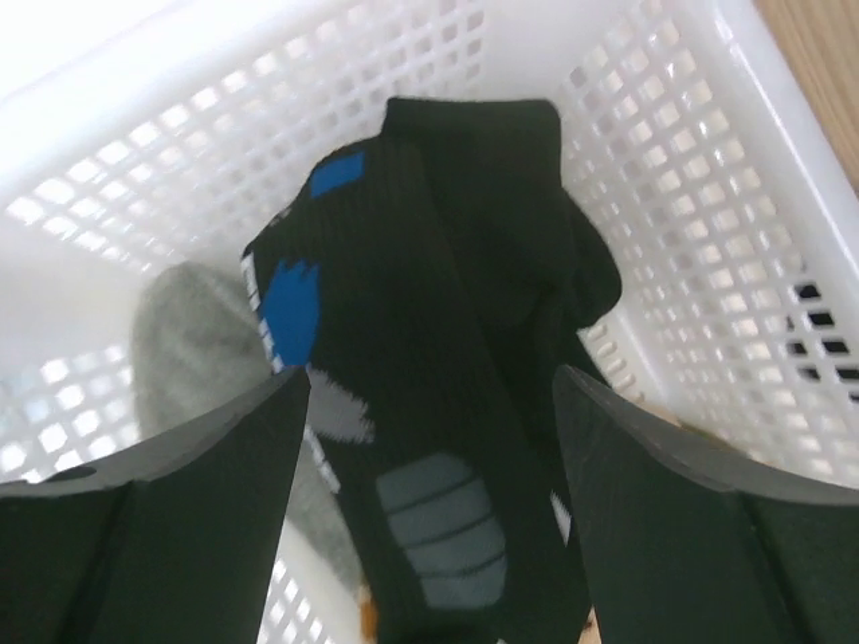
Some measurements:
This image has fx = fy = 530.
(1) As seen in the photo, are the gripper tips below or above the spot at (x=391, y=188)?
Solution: Below
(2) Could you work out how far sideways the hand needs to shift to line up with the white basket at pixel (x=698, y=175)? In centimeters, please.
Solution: Right: 9.5 cm
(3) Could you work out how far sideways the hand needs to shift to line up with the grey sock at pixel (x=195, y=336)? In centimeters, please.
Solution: Left: 9.5 cm
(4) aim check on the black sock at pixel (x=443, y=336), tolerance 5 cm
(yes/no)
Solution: Yes
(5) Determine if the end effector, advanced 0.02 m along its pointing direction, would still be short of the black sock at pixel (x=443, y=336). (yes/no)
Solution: Yes
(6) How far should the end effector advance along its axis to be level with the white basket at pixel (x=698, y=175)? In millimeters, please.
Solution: 76 mm
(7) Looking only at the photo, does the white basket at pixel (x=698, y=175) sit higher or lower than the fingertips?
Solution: Higher
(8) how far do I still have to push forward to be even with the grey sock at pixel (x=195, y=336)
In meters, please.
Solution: 0.051 m
